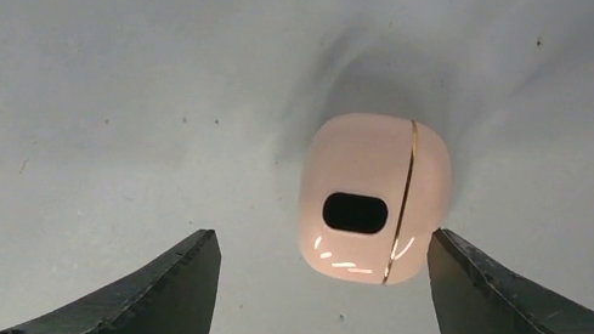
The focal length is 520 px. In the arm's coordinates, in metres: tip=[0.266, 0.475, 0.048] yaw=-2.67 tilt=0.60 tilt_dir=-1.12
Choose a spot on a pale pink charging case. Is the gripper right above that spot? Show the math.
Pale pink charging case: pixel (372, 198)
Where the gripper would land: (323, 234)
Offset right in the picture ≈ 0.015 m
Offset up in the picture ≈ 0.012 m
Picture right, in the arm's axes = (cos(yaw), sin(yaw)) = (cos(-2.67), sin(-2.67)) = (-0.891, -0.454)
Picture up, in the arm's axes = (-sin(yaw), cos(yaw)) = (0.454, -0.891)
Move = offset right × picture right + offset up × picture up = 0.015 × (-0.891, -0.454) + 0.012 × (0.454, -0.891) = (-0.008, -0.018) m
Target = tip + move = (0.266, 0.475) + (-0.008, -0.018) = (0.258, 0.457) m
Length of the move = √((-0.008)² + (-0.018)²) = 0.01970 m
Lined up (within 0.02 m)? 0.01970 < 0.02, so yes
